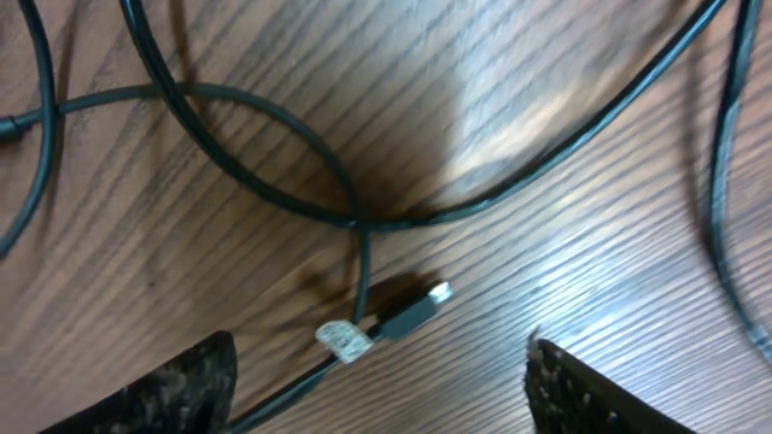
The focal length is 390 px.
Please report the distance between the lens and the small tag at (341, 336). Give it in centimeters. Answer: roughly 13.9 centimeters
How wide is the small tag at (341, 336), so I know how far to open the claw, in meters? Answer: roughly 0.012 meters
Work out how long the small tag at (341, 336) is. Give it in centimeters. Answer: roughly 1.7 centimeters
